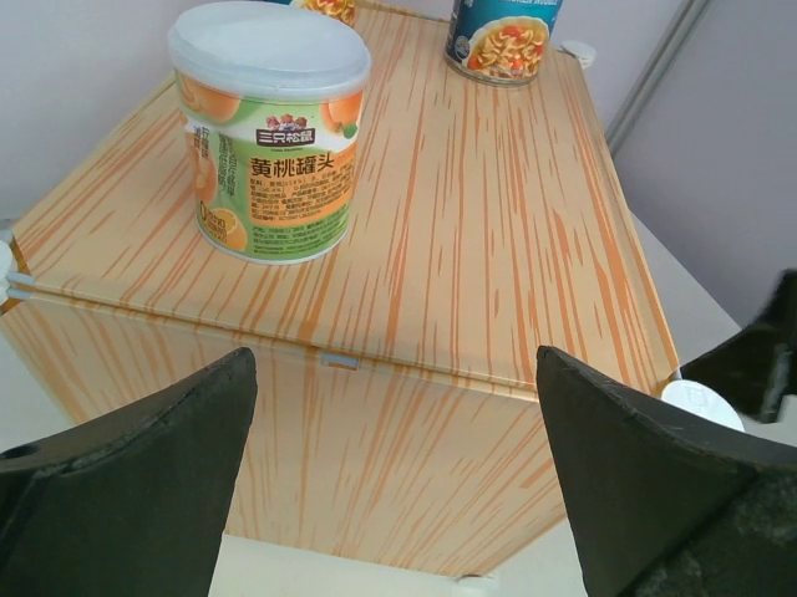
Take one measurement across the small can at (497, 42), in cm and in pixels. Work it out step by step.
Physical size ≈ 8.0 cm
Endpoints: (447, 42), (547, 42)
Size in the image = 547 − 447 = 100 px
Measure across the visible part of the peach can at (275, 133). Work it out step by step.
Physical size ≈ 6.9 cm
Endpoints: (183, 121), (357, 145)
Size in the image = √((357 − 183)² + (145 − 121)²) = 176 px
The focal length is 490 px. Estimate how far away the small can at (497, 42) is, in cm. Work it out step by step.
Depth = focal length × physical size ÷ size in the image = 490 × 8.0 ÷ 100 = 39.2 cm
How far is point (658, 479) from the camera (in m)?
0.079
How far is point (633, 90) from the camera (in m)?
0.853
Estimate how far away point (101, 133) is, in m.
0.573
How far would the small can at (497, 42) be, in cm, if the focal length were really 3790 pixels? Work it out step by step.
Depth = focal length × physical size ÷ size in the image = 3790 × 8.0 ÷ 100 = 303.2 cm
